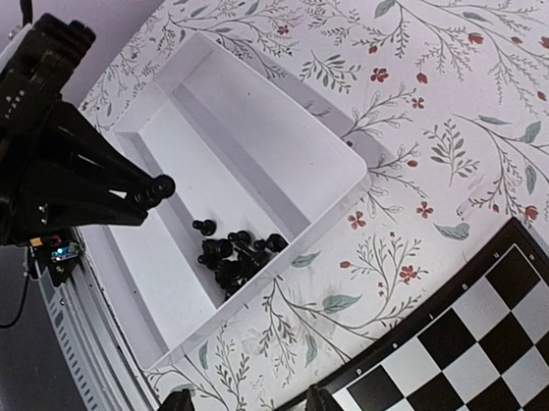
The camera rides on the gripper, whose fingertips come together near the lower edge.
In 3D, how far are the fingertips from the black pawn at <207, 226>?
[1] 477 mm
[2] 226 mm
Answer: 2
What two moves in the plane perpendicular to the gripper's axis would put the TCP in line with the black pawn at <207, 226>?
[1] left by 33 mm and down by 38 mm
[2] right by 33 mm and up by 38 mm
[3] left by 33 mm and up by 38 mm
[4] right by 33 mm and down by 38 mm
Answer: 1
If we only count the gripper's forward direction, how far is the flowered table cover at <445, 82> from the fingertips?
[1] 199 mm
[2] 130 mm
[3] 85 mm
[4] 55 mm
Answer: 1
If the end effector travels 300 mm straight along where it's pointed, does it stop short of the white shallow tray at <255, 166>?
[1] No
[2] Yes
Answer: 1
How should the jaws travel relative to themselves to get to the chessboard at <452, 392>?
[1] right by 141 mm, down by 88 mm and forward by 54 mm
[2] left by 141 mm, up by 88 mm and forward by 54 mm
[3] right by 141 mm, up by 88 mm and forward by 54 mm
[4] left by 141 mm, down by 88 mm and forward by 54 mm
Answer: 1
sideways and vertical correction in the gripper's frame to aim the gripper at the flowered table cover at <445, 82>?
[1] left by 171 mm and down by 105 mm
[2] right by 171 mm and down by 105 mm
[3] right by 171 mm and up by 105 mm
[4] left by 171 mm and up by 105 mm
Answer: 3
